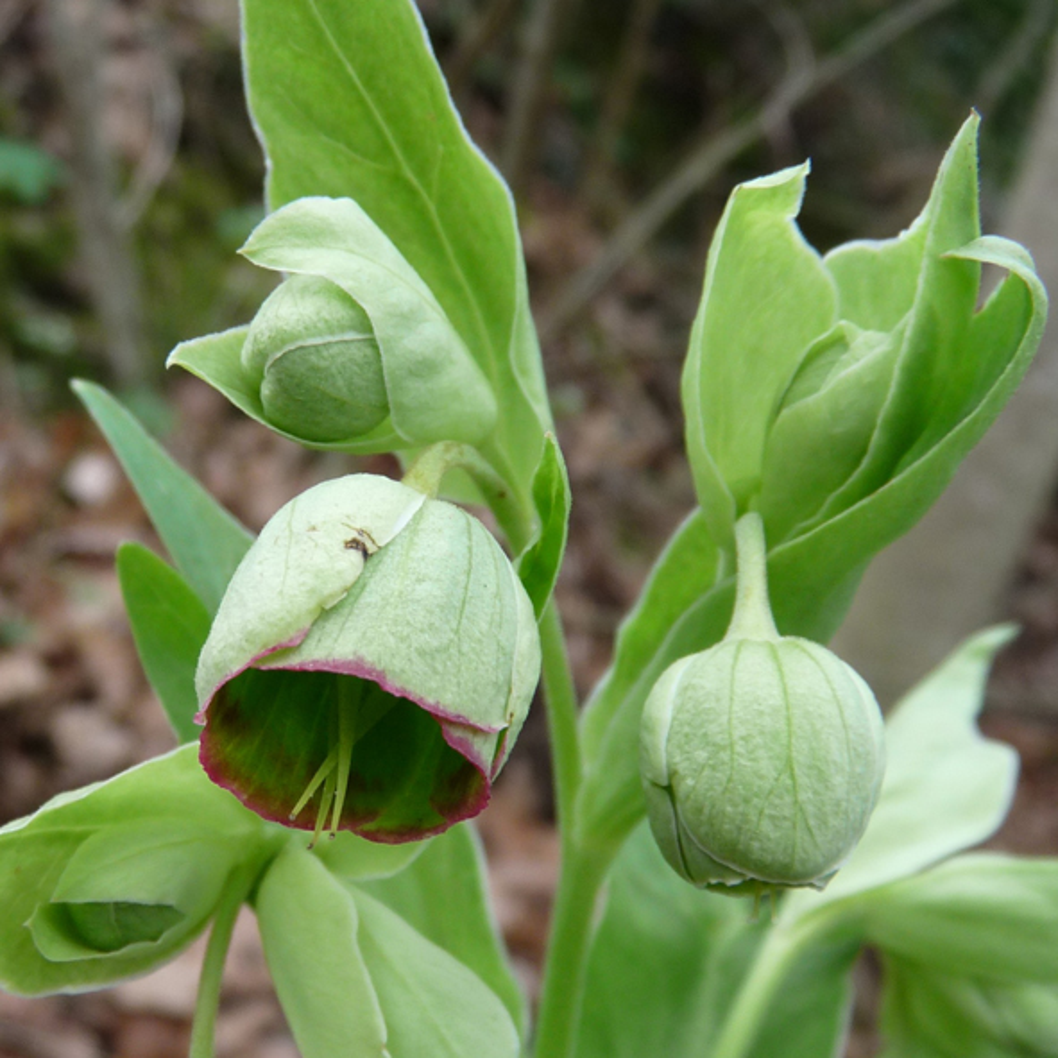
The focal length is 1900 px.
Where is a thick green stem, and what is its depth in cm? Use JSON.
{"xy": [571, 860], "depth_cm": 14.6}
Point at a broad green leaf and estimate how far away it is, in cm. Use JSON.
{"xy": [750, 341], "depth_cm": 13.1}
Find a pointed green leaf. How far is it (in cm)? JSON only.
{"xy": [928, 330], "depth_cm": 12.2}
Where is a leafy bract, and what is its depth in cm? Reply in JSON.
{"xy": [840, 491], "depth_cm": 12.7}
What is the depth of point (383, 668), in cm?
10.4
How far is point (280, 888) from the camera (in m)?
0.13
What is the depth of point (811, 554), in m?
0.13
